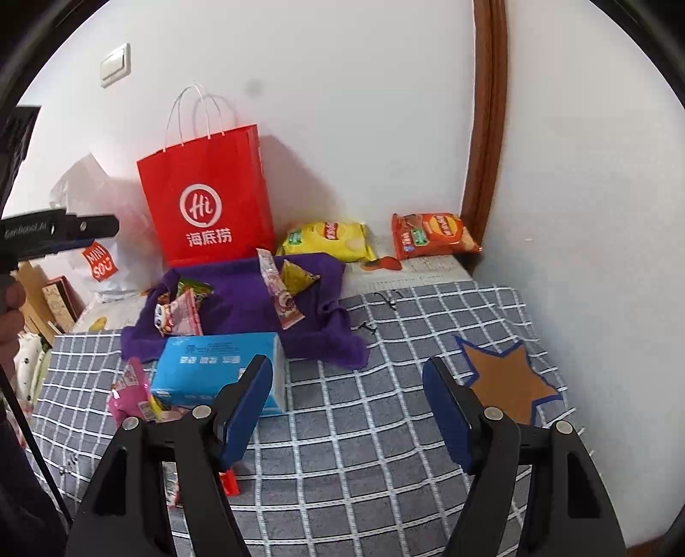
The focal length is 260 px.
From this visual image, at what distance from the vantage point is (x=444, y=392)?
81 mm

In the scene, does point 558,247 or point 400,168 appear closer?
point 558,247

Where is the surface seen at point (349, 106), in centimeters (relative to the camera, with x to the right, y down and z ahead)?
(0.2, -35.9, 42.2)

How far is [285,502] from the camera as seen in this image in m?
0.184

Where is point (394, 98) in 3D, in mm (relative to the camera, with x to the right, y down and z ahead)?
(92, -384, 419)

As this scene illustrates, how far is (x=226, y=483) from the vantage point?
0.602ft

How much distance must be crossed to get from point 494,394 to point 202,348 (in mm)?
355

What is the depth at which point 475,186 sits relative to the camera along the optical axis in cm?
52.9

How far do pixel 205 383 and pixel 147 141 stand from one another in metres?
0.508

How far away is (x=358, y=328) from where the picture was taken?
0.373 meters

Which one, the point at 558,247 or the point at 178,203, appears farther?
the point at 178,203

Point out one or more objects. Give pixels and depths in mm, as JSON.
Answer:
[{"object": "orange chip bag", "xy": [433, 236], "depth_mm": 531}, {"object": "yellow chip bag", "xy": [330, 240], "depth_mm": 506}, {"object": "long pink stick", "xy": [281, 296], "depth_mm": 372}, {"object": "yellow packet", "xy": [298, 277], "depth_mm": 417}, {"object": "blue tissue box", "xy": [214, 369], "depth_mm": 249}, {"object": "red paper bag", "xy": [210, 206], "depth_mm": 400}]

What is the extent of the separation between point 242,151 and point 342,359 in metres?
0.343

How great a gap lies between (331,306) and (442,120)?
1.506ft

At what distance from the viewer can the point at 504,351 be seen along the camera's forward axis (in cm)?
32.8

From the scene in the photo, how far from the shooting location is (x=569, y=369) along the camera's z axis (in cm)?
32.3

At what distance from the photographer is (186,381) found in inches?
9.29
